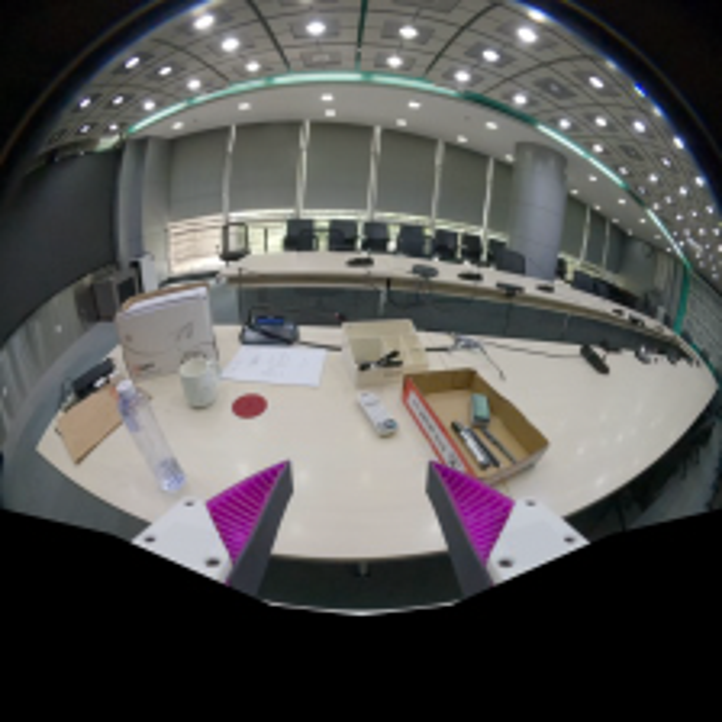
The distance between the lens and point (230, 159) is 372.2 centimetres.
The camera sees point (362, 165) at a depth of 445.1 centimetres.
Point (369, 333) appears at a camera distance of 85.2 centimetres.
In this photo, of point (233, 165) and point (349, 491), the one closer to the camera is point (349, 491).
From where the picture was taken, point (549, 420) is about 66.8 centimetres away.
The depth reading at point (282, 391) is 71.4 centimetres.
